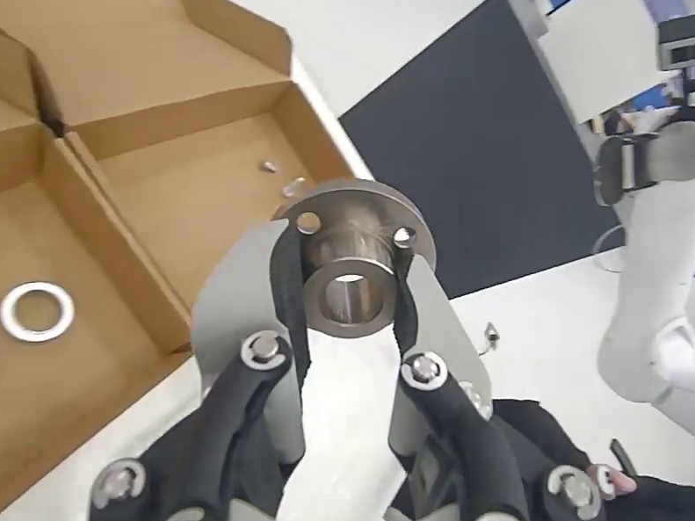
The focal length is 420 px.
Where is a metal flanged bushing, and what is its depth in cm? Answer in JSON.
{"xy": [349, 222], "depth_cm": 12.2}
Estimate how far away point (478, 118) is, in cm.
115.6
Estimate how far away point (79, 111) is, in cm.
36.1
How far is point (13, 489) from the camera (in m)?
0.266
